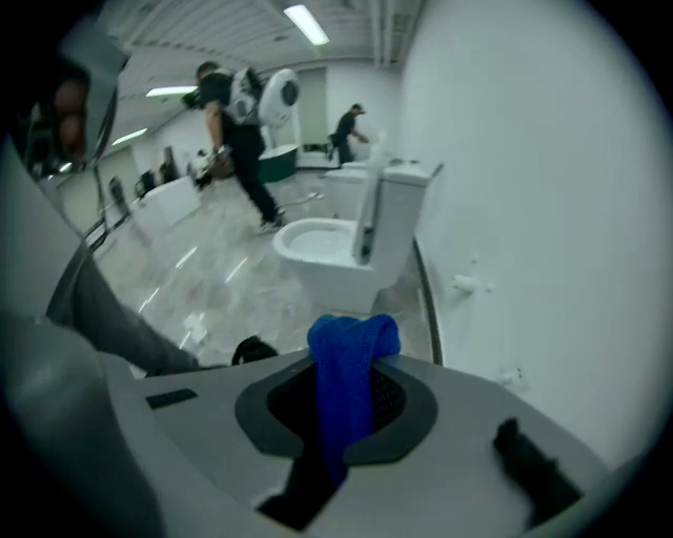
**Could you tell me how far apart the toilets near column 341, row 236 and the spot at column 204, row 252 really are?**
Estimated: 133.5 cm.

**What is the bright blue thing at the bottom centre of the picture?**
A blue cloth.

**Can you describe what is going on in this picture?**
This is a fisheye view of a bright white room with a shiny marble-look floor and strip lights on the ceiling, with a white toilet standing near the right-hand wall. In the foreground is a grey surface with a blue cloth draped over a dark opening. Farther back, people in dark clothes are standing, one of them with equipment on their back.

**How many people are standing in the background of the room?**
Two people.

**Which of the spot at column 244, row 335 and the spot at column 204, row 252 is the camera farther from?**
That would be the spot at column 204, row 252.

